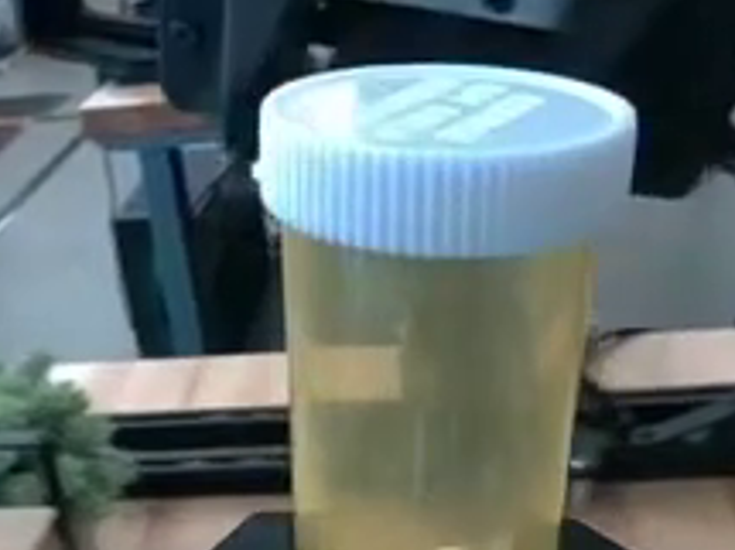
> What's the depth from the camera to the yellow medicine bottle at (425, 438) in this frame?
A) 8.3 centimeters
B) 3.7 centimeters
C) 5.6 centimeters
A
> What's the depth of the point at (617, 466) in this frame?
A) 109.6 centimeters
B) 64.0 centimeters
B
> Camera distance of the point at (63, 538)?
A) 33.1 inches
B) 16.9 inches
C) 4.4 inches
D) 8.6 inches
B
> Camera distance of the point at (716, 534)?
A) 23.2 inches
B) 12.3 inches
A
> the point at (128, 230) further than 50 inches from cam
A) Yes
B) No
A
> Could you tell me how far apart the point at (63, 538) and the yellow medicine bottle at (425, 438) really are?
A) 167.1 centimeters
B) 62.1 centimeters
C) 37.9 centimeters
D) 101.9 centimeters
C
